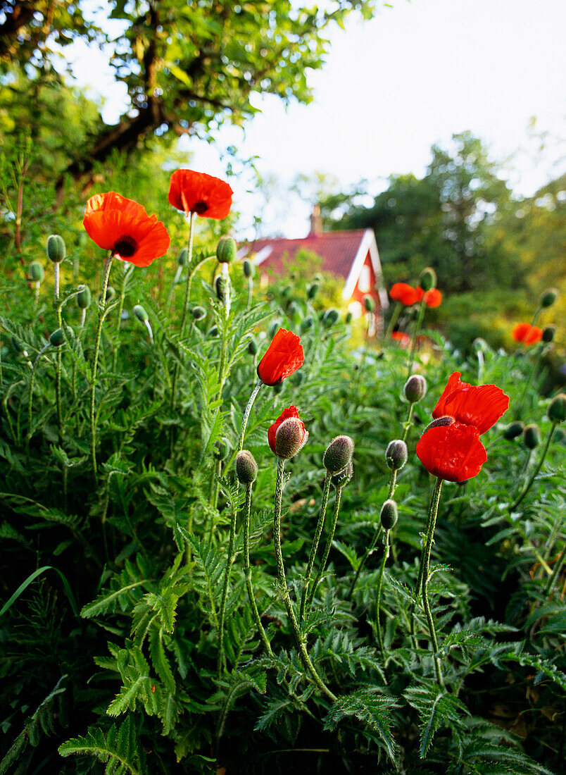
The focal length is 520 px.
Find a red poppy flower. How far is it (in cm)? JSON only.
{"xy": [124, 229], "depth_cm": 74.4}
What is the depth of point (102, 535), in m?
0.808
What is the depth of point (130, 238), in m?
0.751
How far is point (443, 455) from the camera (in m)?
0.683
